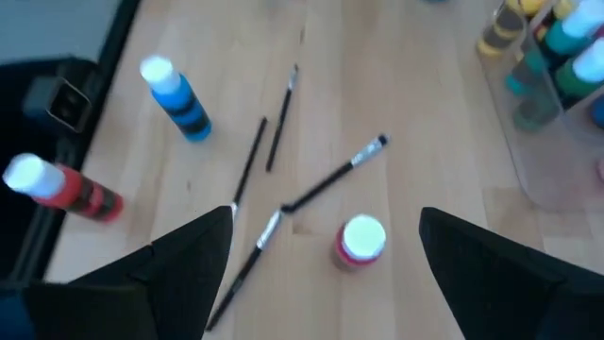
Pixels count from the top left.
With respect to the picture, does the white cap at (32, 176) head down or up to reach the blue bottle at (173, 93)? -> up
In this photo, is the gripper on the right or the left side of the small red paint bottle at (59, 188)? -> right
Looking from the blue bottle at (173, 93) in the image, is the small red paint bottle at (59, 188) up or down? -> down
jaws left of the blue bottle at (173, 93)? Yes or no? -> no
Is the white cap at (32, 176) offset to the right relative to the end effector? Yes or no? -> no
